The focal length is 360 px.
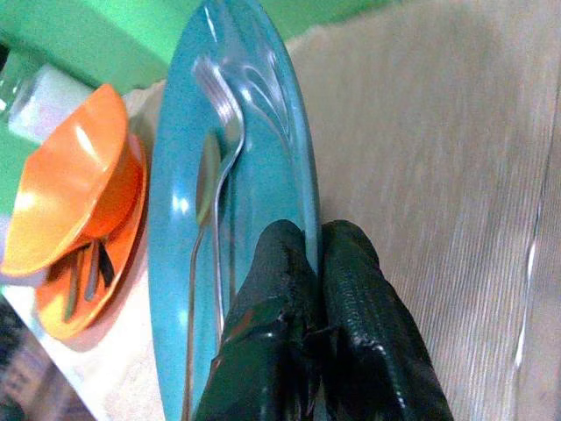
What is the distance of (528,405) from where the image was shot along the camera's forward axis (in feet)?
0.38

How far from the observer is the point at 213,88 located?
0.18 metres

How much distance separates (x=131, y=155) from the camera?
1.060 feet

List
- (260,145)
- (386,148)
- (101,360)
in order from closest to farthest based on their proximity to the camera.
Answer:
(260,145) < (386,148) < (101,360)

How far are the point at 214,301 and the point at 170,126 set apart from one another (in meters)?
0.11

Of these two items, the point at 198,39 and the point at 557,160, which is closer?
the point at 557,160

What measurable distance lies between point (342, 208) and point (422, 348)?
136 mm

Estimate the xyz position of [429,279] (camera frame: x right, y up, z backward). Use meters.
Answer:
(0.062, -0.030, -0.147)

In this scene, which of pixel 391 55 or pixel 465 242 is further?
pixel 391 55

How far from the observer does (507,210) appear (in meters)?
0.14

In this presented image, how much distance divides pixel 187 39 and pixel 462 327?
7.02 inches

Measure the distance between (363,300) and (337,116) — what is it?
17.7 cm

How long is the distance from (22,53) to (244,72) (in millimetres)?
438

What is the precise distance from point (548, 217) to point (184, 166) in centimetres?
18.1

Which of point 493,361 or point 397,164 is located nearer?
point 493,361

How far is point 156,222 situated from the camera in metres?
0.23

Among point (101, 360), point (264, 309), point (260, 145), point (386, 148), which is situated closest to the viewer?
point (264, 309)

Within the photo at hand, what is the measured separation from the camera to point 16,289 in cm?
48.3

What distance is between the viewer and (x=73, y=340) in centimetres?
34.2

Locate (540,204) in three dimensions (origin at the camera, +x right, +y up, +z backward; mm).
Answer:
(97, 1, -131)

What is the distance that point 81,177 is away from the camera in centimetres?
39.1

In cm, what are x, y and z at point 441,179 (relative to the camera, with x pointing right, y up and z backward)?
(7.4, 1.3, -16.1)

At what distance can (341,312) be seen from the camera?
64 mm
